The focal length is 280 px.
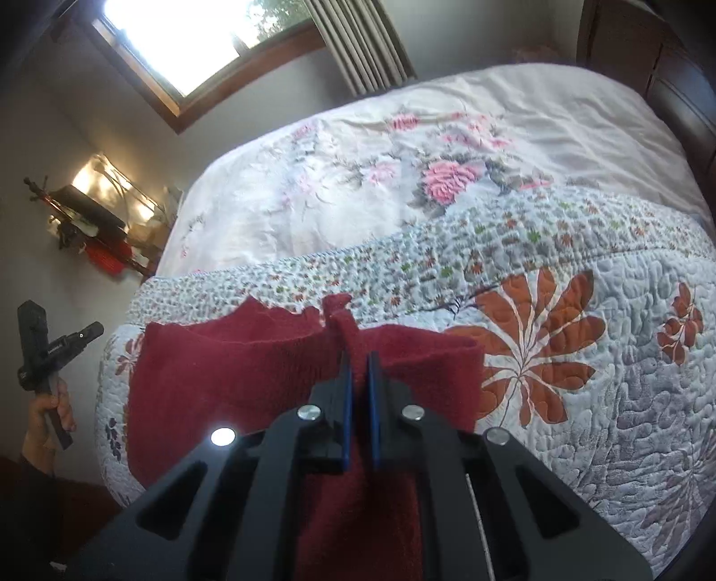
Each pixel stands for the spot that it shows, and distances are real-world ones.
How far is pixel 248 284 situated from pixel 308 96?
1.534m

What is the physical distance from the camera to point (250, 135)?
1.605 m

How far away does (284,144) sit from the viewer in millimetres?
926

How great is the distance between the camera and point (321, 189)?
27.70 inches

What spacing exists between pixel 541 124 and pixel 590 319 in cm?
56.0

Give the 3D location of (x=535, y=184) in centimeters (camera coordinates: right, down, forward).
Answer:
(33.3, -20.5, 41.3)

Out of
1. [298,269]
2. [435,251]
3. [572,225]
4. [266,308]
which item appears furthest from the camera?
[298,269]

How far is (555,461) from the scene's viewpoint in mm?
172

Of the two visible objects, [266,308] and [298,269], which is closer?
[266,308]

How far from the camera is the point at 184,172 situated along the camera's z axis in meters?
1.855

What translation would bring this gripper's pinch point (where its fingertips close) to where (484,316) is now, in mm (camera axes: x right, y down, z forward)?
(107, -16, 91)

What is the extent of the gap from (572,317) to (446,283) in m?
0.136

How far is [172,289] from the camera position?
527 millimetres

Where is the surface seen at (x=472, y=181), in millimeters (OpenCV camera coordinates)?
(227, -225, 489)

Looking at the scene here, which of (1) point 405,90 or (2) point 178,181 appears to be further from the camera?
(2) point 178,181

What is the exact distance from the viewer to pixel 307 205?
2.254 feet

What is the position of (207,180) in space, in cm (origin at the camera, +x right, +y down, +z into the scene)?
(-74.5, -55.6, 112.2)

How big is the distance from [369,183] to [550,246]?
512 mm

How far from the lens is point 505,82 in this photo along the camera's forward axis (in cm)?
55.2

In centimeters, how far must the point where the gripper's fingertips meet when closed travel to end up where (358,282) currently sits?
25.8

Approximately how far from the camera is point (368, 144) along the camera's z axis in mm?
725

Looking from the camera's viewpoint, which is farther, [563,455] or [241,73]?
[241,73]

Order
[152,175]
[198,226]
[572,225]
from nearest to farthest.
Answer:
1. [572,225]
2. [198,226]
3. [152,175]

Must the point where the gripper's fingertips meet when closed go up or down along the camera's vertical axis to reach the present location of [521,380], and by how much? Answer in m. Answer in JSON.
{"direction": "down", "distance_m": 0.034}

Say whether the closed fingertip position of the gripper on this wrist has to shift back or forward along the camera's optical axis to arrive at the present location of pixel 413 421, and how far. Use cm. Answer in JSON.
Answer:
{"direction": "back", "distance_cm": 5.3}

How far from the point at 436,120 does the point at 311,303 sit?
2.001 ft

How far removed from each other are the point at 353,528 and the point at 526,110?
84.2 cm
